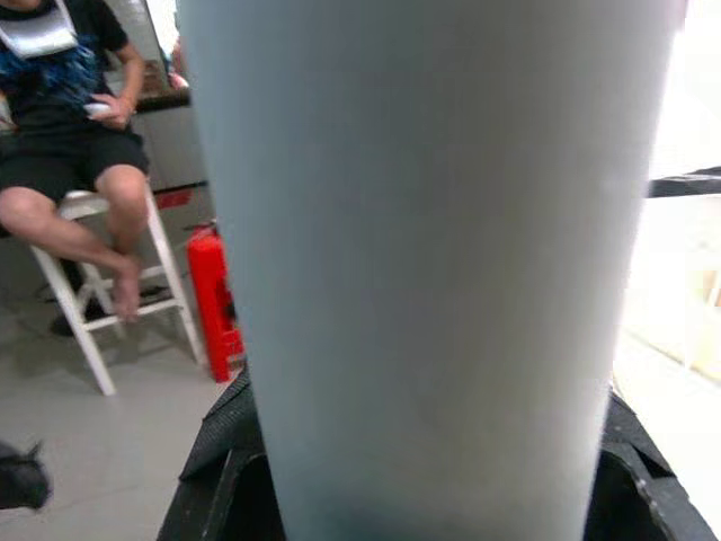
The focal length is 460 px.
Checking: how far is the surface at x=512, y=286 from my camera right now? 0.047 m
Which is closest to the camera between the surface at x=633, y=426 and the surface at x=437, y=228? The surface at x=437, y=228
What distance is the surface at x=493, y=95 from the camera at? 0.040 m
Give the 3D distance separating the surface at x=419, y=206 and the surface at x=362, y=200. 0.005 m
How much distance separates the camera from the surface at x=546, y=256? 0.046 m
